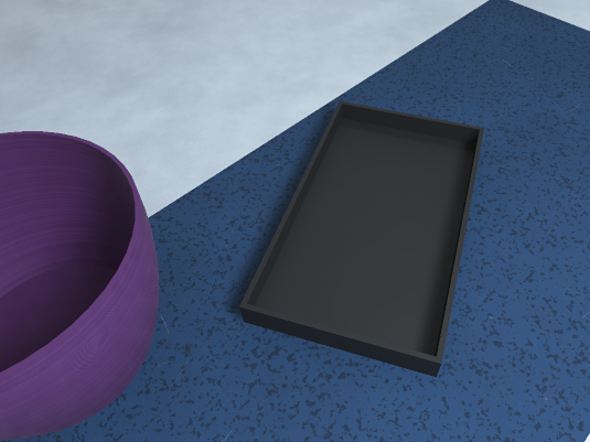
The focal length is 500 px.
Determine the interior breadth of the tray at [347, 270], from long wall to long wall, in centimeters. 9.4 centimetres
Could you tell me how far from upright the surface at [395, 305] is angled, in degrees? 90 degrees
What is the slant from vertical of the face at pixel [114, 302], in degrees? 1 degree
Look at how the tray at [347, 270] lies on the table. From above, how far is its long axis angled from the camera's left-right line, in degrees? 70 degrees
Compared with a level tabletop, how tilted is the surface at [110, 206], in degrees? 79 degrees
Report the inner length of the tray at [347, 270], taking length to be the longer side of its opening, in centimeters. 16.5 centimetres
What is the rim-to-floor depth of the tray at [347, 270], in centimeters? 1.2 centimetres
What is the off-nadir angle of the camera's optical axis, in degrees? 40 degrees
